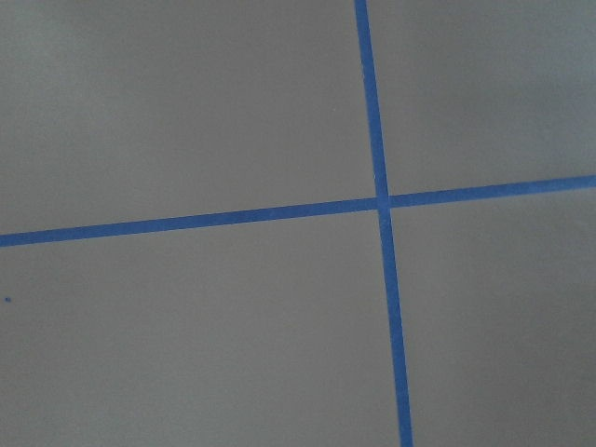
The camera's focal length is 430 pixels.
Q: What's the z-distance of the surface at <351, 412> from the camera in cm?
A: About 34.6cm.
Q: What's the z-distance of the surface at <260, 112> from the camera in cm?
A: About 35.4cm.
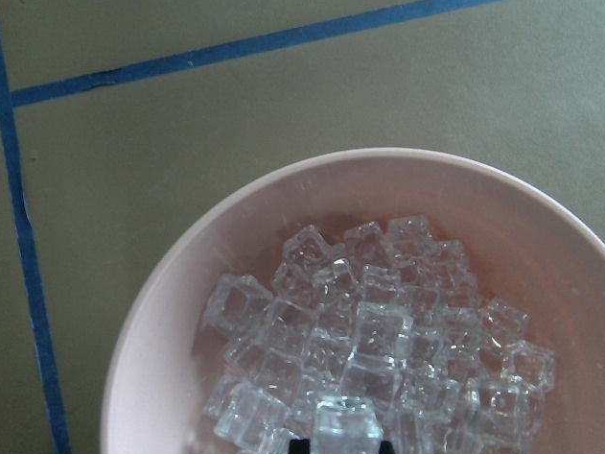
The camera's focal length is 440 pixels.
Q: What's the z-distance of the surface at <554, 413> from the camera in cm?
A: About 20.7cm.
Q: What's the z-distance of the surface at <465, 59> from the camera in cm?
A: About 26.5cm.
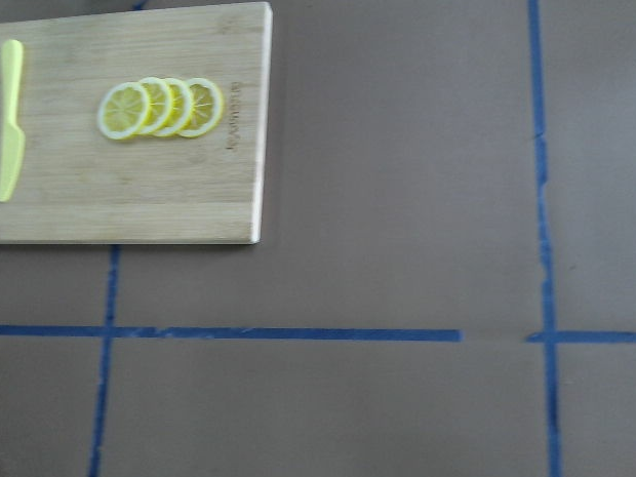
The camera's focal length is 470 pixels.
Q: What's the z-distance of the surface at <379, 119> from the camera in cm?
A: About 43.5cm.
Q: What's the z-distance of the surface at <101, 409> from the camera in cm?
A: About 40.4cm.
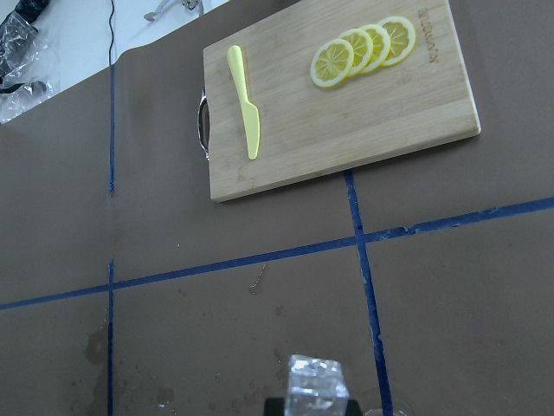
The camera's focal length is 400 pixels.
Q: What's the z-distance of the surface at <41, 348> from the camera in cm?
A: About 67.2cm.
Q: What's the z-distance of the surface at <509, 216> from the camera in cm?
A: About 37.8cm.
